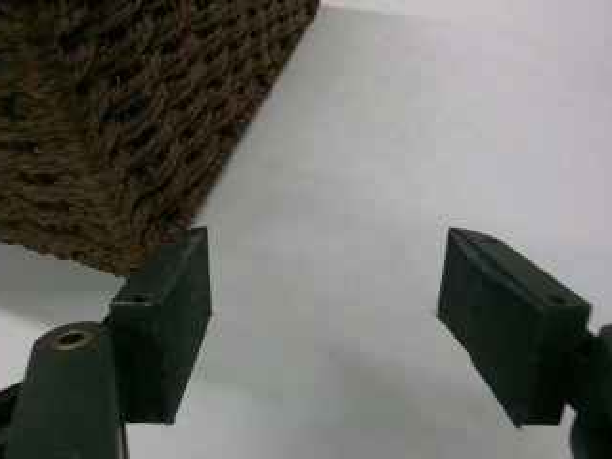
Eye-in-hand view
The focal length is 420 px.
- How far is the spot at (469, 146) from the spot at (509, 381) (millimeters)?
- My estimate is 152mm.
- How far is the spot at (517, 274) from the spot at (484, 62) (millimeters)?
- My estimate is 220mm.
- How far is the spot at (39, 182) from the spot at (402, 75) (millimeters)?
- My estimate is 197mm.
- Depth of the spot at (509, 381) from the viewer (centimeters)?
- 7.5cm.
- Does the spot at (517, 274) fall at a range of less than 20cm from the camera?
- Yes
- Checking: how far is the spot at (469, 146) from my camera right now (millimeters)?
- Estimated at 203mm.
